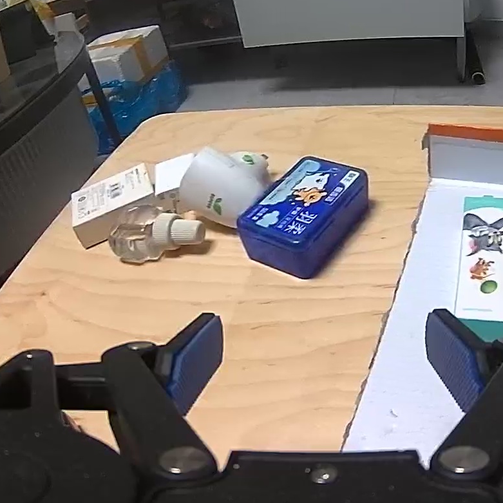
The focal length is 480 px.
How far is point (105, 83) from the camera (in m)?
1.199
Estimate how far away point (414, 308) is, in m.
0.276
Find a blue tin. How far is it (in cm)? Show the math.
Pixel: (312, 208)
Opposite edges: (263, 263), (342, 165)
Apparent size = √((342 - 263)² + (263 - 165)²) = 126 px
Actual size ≈ 9.0 cm
Distance = focal length · actual size / apparent size = 480 · 9.0 / 126 = 34.3 cm
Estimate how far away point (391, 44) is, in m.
1.553
